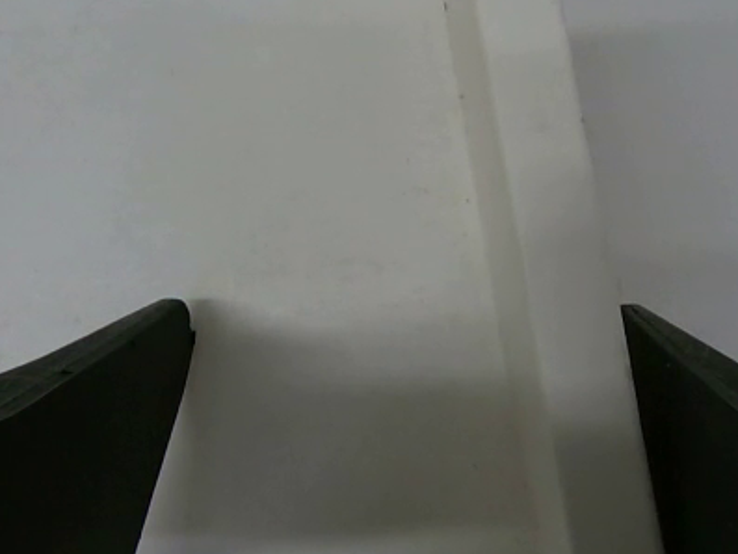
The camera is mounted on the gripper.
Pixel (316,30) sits 155 mm from the camera.
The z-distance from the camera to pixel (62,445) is 107 mm.
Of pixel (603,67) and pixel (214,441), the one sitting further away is pixel (603,67).
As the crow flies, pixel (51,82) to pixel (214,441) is 83 mm.
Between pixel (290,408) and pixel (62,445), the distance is 51 mm.
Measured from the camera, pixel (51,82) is 158 mm away.
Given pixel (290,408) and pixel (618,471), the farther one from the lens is pixel (290,408).
